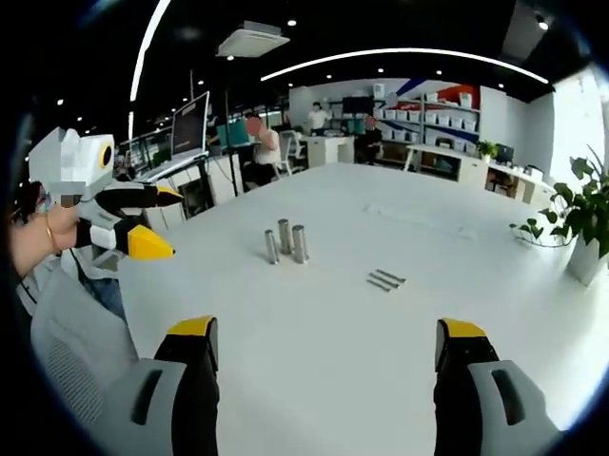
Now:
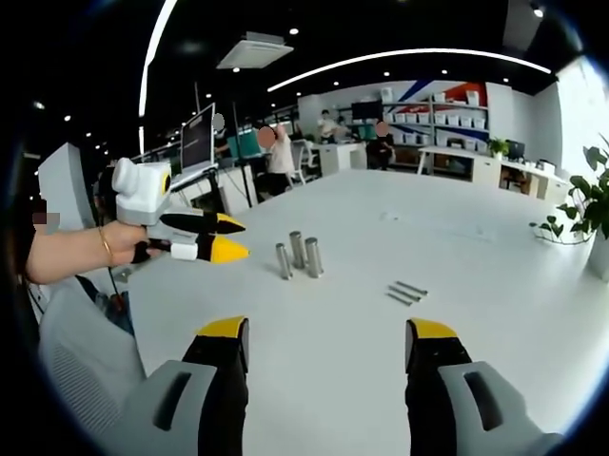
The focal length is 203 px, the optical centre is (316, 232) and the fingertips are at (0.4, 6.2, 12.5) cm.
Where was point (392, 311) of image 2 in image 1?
[373, 297]
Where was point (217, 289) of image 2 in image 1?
[207, 273]
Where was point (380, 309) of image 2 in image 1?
[361, 295]
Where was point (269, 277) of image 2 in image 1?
[257, 262]
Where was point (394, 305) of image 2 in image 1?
[374, 292]
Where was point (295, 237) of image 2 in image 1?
[283, 224]
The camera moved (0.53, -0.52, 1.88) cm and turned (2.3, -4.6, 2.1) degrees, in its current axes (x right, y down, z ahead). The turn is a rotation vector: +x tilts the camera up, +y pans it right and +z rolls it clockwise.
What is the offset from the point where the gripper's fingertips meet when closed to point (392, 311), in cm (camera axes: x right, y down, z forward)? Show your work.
Same point in image 1: (373, 297)
Lens distortion: small
With the camera's turn undone = (373, 297) rotated by (-2.3, 4.6, -2.1) degrees = (395, 305)
Parallax in y = 305 − 311 = -6 px, too small to triangulate
Depth by eye ≈ 23.7 cm
Right of the camera ≈ 9.9 cm
Down from the camera ≈ 10.2 cm
Offset = (right, down, depth) − fingertips = (9.9, 10.2, 23.7) − (0.4, 6.2, 12.5) = (9.5, 4.0, 11.2) cm
Would the fingertips close on that exact spot? no
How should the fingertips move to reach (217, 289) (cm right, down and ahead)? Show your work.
Same point in image 1: (207, 273)
Lens distortion: too large to triangulate
Depth by eye ≈ 31.4 cm
Right of the camera ≈ -17.3 cm
Down from the camera ≈ 9.9 cm
Offset = (right, down, depth) − fingertips = (-17.3, 9.9, 31.4) − (0.4, 6.2, 12.5) = (-17.7, 3.7, 18.9) cm
Would the fingertips close on that exact spot? no
